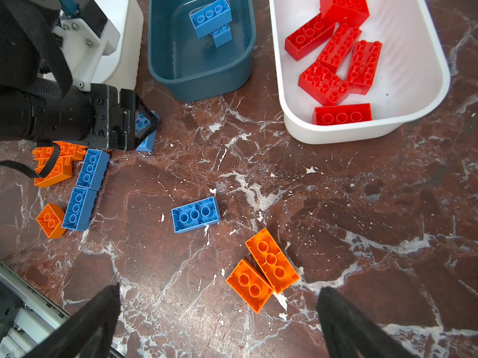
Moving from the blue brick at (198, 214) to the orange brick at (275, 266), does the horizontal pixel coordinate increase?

yes

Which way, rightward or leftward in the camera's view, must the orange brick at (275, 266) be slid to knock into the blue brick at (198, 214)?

leftward

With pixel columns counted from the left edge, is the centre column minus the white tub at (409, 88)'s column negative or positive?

negative

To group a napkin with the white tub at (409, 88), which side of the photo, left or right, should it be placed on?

right

